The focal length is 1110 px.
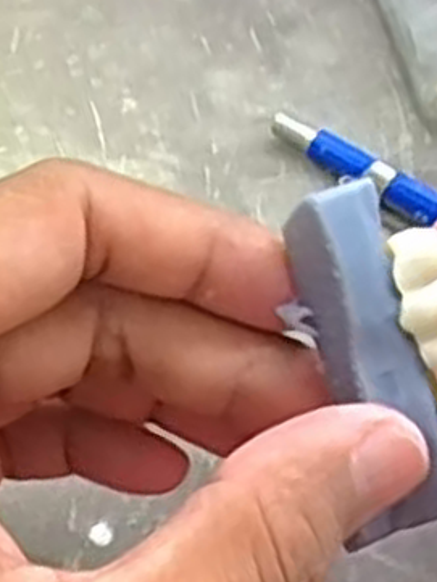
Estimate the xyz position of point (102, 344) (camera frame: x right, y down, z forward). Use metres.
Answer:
(-0.017, 0.008, 0.166)

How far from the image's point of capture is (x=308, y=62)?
12.10 inches

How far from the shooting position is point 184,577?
0.138 metres

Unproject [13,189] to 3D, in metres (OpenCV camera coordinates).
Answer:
(-0.028, -0.014, 0.150)

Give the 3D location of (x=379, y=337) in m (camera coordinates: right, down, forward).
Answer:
(0.022, 0.006, 0.159)

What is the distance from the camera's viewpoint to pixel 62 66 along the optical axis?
0.960 feet

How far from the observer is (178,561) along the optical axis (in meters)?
0.139

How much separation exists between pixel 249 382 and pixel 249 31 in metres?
0.168

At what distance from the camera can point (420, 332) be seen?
0.523 ft

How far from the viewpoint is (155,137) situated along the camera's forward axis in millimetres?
283

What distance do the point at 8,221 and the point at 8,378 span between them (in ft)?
0.087

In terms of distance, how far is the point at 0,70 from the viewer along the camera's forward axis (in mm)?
288

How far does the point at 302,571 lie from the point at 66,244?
0.169 ft

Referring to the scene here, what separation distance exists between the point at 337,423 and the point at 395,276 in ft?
0.074

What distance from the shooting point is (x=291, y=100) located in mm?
298

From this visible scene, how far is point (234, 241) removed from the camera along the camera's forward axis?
0.162 metres
